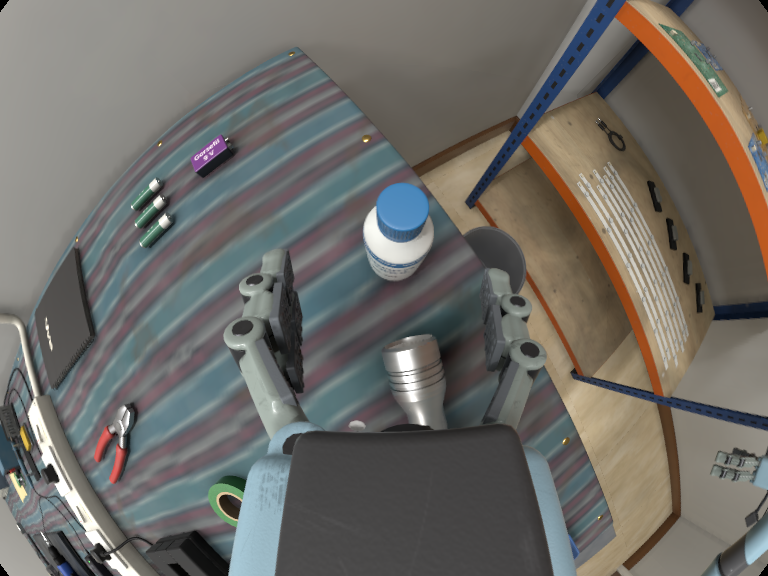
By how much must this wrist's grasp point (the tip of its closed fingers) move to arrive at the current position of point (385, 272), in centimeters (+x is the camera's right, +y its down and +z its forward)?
(-0.2, -1.1, 5.7)

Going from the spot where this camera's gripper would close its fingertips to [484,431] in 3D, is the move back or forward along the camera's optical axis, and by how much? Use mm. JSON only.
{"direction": "back", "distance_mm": 112}

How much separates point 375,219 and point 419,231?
0.096ft

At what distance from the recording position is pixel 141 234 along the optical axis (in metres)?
0.252

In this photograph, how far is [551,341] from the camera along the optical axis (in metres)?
1.027

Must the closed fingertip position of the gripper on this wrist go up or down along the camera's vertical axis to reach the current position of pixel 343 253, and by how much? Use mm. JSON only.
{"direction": "up", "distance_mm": 30}

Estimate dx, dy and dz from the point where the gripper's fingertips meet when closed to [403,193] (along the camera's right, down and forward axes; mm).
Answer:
(7, -45, -13)

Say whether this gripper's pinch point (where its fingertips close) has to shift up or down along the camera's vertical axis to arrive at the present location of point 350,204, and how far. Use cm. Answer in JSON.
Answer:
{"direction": "up", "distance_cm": 7.6}

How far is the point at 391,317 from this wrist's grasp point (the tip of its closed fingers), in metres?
0.101

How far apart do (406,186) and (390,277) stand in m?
0.098

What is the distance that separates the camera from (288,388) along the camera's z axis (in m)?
0.068

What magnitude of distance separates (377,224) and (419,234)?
0.080 ft

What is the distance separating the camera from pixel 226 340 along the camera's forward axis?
81 mm

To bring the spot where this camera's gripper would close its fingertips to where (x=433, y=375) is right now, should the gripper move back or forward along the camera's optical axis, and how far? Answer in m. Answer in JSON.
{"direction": "forward", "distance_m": 0.053}

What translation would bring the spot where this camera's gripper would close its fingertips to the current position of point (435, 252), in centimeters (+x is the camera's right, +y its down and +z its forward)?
(4.3, -3.1, 10.3)

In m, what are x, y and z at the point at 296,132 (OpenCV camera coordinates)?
(-0.093, -0.165, 0.262)

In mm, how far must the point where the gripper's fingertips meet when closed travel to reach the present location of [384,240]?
29

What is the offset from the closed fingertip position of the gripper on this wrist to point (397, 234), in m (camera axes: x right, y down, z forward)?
(0.004, -0.025, -0.009)

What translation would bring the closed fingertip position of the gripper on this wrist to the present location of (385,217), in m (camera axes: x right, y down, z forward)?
(-0.002, -0.033, -0.015)

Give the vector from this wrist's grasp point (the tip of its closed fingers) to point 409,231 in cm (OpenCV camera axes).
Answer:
(0.9, -2.6, -1.3)
